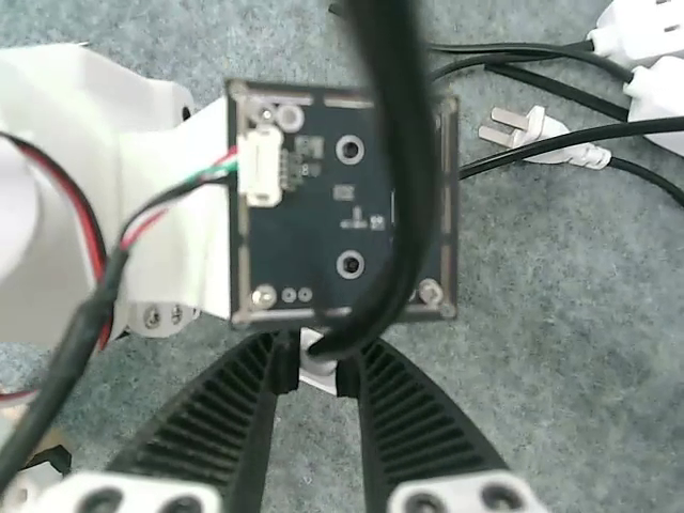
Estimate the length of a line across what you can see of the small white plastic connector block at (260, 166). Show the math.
Real size ~ 1.3 cm
Edge pixels: (260, 125), (260, 206)
Size in pixels = 206 - 125 = 81 px
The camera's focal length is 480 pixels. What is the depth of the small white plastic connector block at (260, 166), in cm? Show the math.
Distance from the camera = focal length * real size / size in pixels = 480 * 1.3 / 81 = 7.7 cm
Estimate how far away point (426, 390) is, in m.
0.100
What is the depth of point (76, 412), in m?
0.210
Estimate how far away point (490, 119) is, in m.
0.211
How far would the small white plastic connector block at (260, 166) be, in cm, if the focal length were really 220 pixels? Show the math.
Distance from the camera = focal length * real size / size in pixels = 220 * 1.3 / 81 = 3.5 cm
